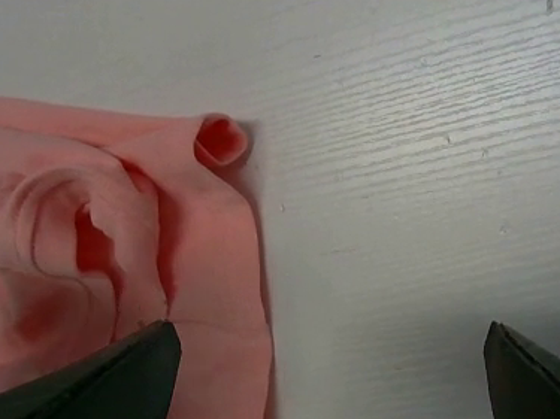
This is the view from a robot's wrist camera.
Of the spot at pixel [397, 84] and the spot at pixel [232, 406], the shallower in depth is the spot at pixel [397, 84].
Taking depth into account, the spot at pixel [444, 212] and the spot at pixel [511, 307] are 48 millimeters apart.
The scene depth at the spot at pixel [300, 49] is 264 millimeters.
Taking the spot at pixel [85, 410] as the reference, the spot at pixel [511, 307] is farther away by 124 millimeters.
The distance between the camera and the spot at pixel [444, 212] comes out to 236 millimeters.
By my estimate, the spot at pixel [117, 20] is 312 millimeters from the camera.
